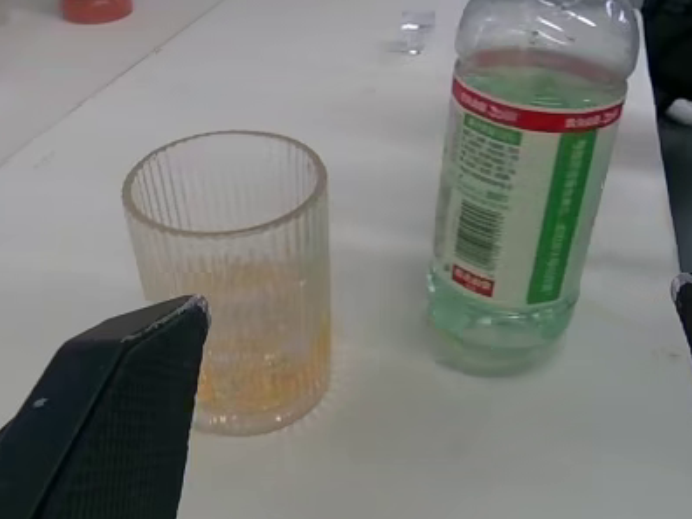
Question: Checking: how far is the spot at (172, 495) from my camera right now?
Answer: 8.4 centimeters.

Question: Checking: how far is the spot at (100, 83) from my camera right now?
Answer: 51.3 centimeters.

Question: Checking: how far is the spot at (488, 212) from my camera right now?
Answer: 24.6 centimeters.

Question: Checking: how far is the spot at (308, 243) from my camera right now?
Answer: 22.8 centimeters.

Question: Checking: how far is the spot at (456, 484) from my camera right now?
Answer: 24.5 centimeters.

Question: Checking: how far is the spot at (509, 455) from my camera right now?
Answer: 25.4 centimeters.

